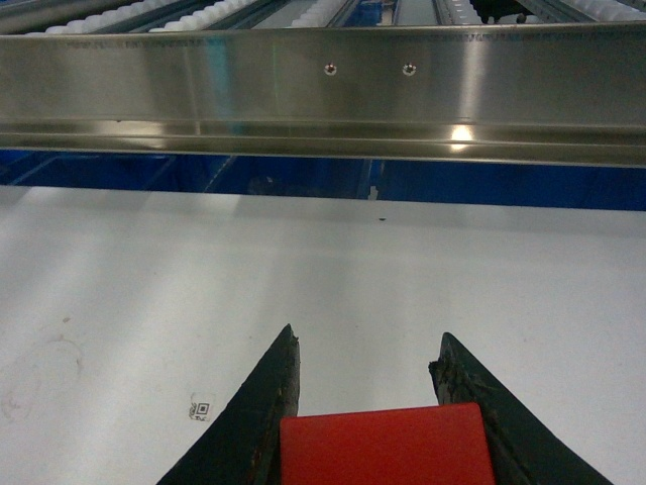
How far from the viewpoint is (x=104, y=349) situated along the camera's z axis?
33.0 centimetres

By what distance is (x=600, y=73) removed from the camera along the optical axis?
0.268m

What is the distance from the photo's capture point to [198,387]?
0.302m

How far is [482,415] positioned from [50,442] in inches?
12.71

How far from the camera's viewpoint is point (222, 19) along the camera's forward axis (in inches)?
20.37

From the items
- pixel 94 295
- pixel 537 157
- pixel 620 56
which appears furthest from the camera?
pixel 94 295

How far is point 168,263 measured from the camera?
0.390 m

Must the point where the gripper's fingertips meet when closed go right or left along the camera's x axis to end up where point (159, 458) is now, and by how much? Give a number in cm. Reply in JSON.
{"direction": "left", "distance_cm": 12.4}

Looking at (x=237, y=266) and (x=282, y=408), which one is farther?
(x=237, y=266)

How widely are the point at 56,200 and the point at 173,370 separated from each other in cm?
29.8

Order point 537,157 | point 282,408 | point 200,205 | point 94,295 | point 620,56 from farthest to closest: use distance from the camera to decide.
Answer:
point 200,205, point 94,295, point 537,157, point 620,56, point 282,408

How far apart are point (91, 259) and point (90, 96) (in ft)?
0.514

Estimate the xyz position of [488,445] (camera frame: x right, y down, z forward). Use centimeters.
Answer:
(2.8, 3.5, 7.3)

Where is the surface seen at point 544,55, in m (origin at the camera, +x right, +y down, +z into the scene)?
(0.140, -0.129, 0.265)

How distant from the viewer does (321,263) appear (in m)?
0.377

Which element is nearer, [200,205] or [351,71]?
[351,71]

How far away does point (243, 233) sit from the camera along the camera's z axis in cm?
40.9

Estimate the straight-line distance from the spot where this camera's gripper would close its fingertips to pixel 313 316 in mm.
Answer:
240

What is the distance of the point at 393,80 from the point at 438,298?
178mm

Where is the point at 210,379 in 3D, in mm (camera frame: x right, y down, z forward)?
(-91, 97, 306)

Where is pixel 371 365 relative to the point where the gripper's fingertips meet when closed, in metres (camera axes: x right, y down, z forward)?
(0.022, 0.064, 0.205)

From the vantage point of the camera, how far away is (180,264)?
0.387 metres

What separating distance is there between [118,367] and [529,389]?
1.020 ft

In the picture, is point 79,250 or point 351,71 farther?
point 79,250

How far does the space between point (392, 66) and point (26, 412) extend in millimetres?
367

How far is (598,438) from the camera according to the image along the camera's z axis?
0.865 feet

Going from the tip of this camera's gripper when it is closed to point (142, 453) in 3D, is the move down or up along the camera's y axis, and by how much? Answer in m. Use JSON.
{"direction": "down", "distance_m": 0.114}
